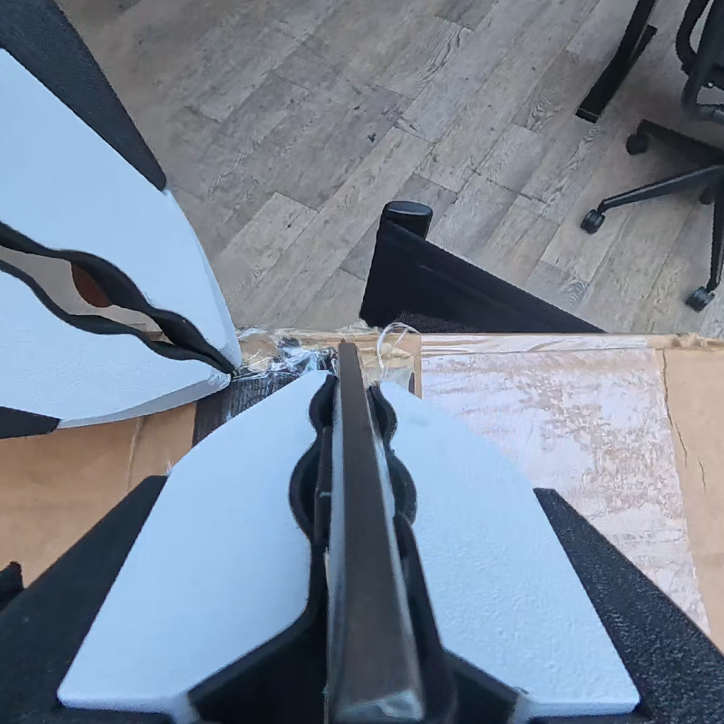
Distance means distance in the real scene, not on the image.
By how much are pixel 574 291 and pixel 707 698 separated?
5.891 feet

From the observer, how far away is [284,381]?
180 millimetres

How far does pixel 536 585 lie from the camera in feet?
0.24

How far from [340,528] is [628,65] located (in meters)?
2.54

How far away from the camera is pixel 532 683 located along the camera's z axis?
0.06 m

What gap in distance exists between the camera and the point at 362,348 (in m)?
0.18

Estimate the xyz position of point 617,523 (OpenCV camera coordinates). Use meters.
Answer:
(0.072, 0.046, 0.157)

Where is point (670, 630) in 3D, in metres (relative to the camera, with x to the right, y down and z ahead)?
(0.038, 0.034, 0.068)

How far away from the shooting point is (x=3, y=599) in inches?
3.42

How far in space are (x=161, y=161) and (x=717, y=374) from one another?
206.6 cm

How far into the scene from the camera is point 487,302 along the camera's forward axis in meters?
0.51

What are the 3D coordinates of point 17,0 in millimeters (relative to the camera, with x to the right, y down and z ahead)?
(-61, -62, 110)

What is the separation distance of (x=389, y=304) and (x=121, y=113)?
458 mm

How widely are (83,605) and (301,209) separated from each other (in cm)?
188.8

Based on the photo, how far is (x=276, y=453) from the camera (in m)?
0.10

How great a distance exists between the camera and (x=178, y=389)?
153 mm

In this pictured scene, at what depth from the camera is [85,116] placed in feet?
0.40
